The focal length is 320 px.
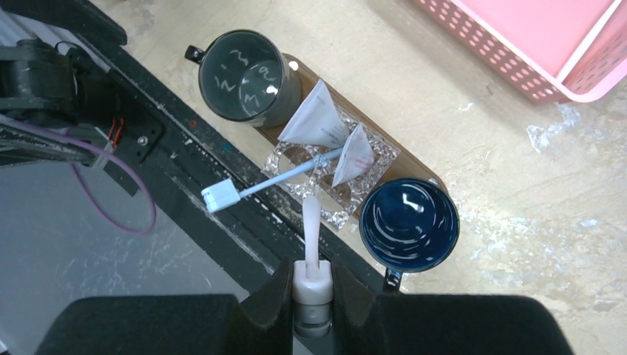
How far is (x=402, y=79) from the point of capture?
39.3 cm

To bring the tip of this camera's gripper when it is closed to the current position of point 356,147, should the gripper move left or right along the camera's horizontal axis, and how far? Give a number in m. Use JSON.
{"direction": "right", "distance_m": 0.031}

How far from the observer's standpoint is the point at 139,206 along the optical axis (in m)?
0.48

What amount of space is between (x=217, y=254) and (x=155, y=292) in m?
0.12

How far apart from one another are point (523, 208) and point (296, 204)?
0.28 meters

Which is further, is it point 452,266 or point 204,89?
point 452,266

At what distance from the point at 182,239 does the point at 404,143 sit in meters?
0.34

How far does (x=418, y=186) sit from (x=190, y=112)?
0.33m

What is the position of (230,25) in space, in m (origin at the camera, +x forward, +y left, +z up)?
(0.434, 0.121, 0.212)

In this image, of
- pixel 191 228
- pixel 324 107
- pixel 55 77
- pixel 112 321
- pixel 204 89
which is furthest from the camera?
pixel 191 228

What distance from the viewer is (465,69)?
0.38 m

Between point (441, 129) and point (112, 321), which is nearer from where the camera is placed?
point (112, 321)

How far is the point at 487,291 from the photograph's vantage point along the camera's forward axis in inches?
15.27

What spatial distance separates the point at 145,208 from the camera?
473 millimetres

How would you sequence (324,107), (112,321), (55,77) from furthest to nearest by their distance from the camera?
(55,77), (324,107), (112,321)

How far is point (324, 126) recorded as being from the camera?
0.854 ft

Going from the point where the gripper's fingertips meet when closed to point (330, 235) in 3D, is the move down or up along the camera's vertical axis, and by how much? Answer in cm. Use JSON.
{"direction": "down", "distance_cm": 3.6}

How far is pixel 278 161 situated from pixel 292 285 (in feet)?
0.75

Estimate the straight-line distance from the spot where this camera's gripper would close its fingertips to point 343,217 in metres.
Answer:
0.17

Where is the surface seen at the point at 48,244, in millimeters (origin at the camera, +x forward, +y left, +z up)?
(516, 441, -102)

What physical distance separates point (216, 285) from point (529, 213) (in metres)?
0.42

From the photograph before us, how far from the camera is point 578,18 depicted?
0.35 meters

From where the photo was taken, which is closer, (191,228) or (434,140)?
(434,140)

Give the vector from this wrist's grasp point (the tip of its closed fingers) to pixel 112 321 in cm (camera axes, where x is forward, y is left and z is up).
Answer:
(-11.4, 1.8, 2.2)

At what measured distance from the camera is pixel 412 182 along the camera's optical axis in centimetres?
31.7

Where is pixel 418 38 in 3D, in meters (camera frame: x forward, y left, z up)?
(0.386, -0.120, 0.173)

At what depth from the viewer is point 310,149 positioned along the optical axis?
0.32 m
